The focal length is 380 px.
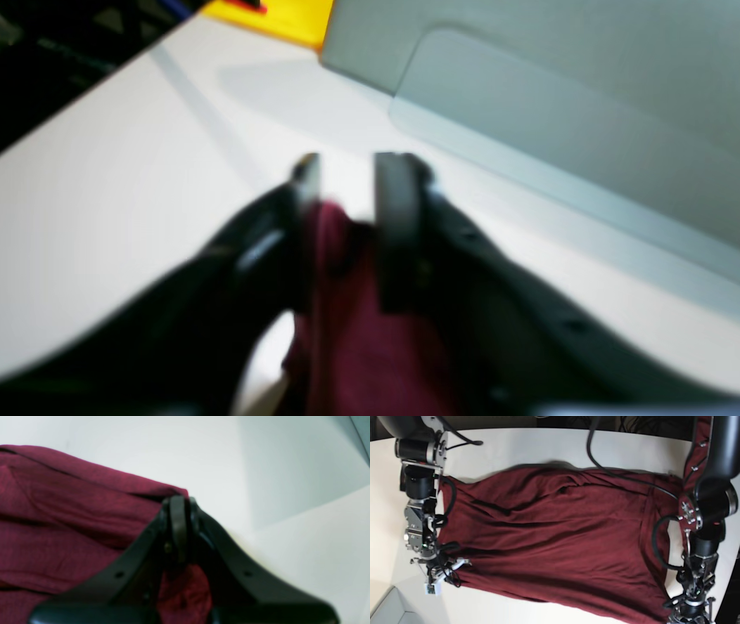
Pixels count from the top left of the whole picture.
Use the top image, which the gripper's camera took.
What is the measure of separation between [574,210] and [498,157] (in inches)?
4.04

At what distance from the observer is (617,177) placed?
0.467 m

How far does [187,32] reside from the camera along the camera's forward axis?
1.417 feet

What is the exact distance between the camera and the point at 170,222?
0.286 m

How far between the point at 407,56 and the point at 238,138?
0.687ft

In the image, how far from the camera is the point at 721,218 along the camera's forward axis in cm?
46.5

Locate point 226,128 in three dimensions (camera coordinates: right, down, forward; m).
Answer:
(-0.139, -0.077, 0.361)

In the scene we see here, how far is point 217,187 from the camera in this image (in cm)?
31.8

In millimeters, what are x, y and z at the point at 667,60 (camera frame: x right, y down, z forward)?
(278, -139, 365)

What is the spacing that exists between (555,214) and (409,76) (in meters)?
0.226

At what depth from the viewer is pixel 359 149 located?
15.76 inches

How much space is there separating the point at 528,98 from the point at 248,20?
1.145ft

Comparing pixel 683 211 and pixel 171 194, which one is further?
pixel 683 211

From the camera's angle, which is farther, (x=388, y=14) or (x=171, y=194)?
(x=388, y=14)

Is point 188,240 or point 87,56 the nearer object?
point 188,240

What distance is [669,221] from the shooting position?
0.484 m

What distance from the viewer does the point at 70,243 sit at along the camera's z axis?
25.4 cm
